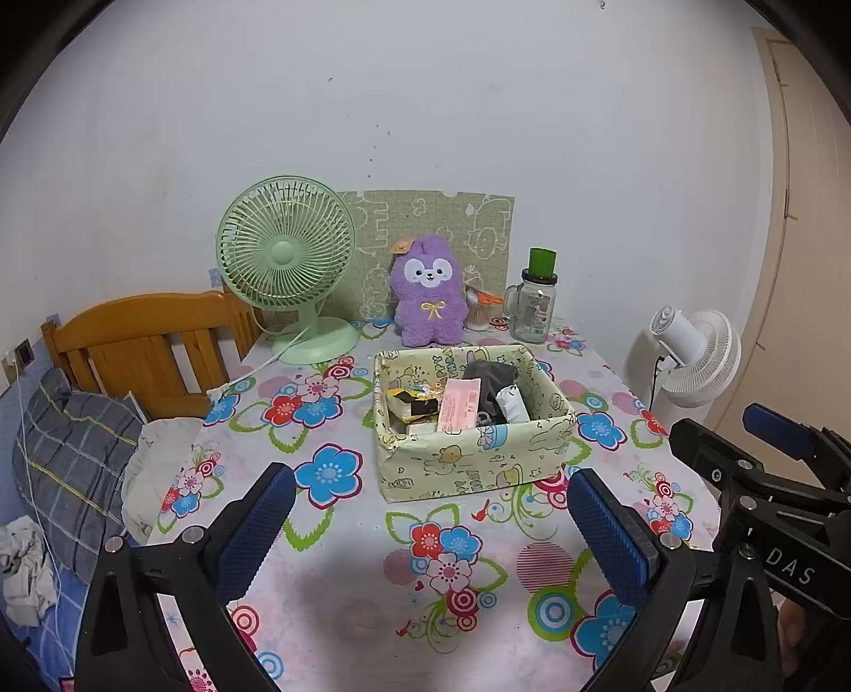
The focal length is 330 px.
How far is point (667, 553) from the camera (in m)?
0.057
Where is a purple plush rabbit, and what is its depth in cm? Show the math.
Pixel: (424, 274)
Edge pixels: (398, 299), (461, 286)
Apparent size = sqrt((461 - 398)^2 + (299 - 286)^2) = 64 px
Physical size ≈ 12.2 cm
Depth = focal length * physical size / apparent size = 330 * 12.2 / 64 = 62.9 cm
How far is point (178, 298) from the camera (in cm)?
58.8
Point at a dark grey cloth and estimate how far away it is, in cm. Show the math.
Pixel: (494, 376)
Edge pixels: (481, 411), (493, 361)
Apparent size = sqrt((493 - 481)^2 + (411 - 361)^2) = 51 px
Physical size ≈ 6.1 cm
Depth = focal length * physical size / apparent size = 330 * 6.1 / 51 = 39.5 cm
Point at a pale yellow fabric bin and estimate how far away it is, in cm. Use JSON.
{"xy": [435, 464], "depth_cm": 29.3}
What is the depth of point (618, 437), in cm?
41.0
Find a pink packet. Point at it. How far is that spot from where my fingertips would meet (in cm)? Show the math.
Where the fingertips would meet: at (428, 457), depth ≈ 13.1 cm
Pink packet: at (459, 409), depth ≈ 34.8 cm
Forward = object depth - fingertip depth = 34.8 - 13.1 = 21.7 cm
Right of the fingertips ≈ 3.3 cm
Down from the fingertips ≈ 0.5 cm
Straight-line distance = sqrt(forward^2 + right^2 + down^2) = sqrt(21.7^2 + 3.3^2 + 0.5^2) = 22.0 cm
